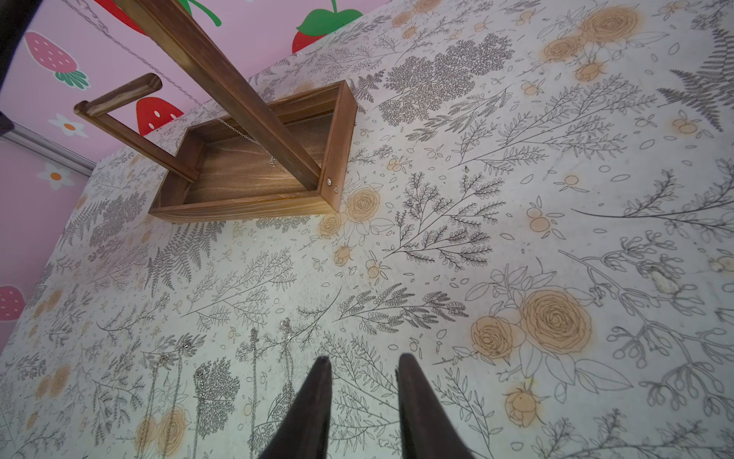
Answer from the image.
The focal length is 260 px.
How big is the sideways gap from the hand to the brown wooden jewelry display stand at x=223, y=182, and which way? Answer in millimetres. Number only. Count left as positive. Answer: 191
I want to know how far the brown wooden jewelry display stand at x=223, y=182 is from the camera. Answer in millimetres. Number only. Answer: 349
